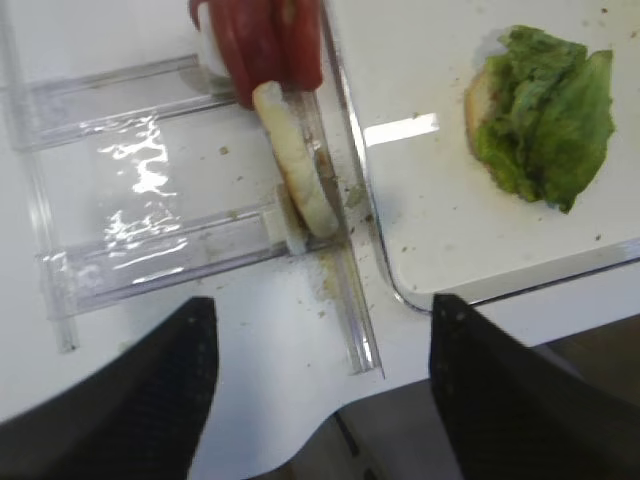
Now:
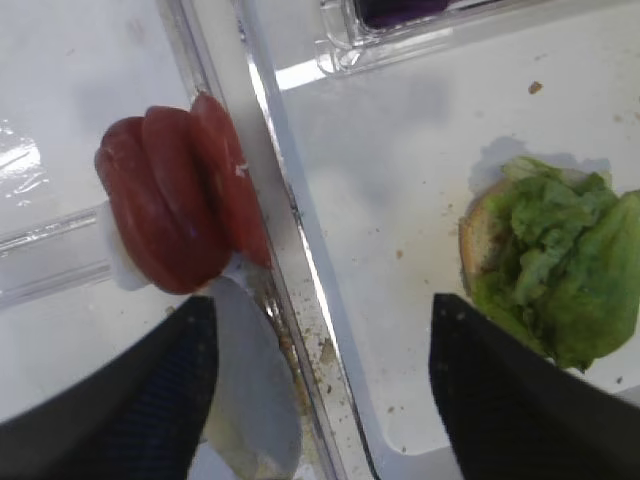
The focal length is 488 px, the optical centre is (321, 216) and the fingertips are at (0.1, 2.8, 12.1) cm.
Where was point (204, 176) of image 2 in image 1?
[273, 10]
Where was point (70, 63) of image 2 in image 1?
out of view
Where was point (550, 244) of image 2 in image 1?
[537, 76]
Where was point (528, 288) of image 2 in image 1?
[521, 112]
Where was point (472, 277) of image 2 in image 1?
[474, 130]
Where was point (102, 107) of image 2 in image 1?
out of view
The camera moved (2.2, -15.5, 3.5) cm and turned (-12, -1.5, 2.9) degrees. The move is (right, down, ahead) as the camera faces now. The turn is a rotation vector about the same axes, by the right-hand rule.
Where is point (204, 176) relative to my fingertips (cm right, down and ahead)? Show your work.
Same point in image 1: (273, 10)
Lens distortion: small
With the camera's turn undone = (273, 10) rotated by (12, 1.5, -2.9) degrees = (266, -121)
Shift in y = -121 − 176 = -297 px
Pixels from centre = -121 − 216 = -337 px
Depth = (focal length × move down − pixels from centre × move ahead) ÷ shift = (488 × (-15.5) − (-337) × 3.5) ÷ (-297) = (-7564 − (-1179.5)) ÷ (-297) = -6384.5 ÷ (-297) = 21.5 cm
Right of the camera = (x − centre x) × depth ÷ focal length = (204 − 321) × 21.5 ÷ 488 = -5.2 cm
Down from the camera = (y − centre y) × depth ÷ focal length = (176 − 216) × 21.5 ÷ 488 = -1.8 cm
Offset = (right, down, depth) − fingertips = (-5.2, -1.8, 21.5) − (0.1, 2.8, 12.1) = (-5.3, -4.6, 9.4) cm
Between the fingers? no
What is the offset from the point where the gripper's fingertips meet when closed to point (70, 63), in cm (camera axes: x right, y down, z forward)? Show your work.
Same point in image 1: out of view, so can't triangulate
Depth ≈ 24.3 cm
Right of the camera ≈ -12.3 cm
Down from the camera ≈ -7.5 cm
Offset = (right, down, depth) − fingertips = (-12.3, -7.5, 24.3) − (0.1, 2.8, 12.1) = (-12.4, -10.3, 12.2) cm
Between the fingers? no
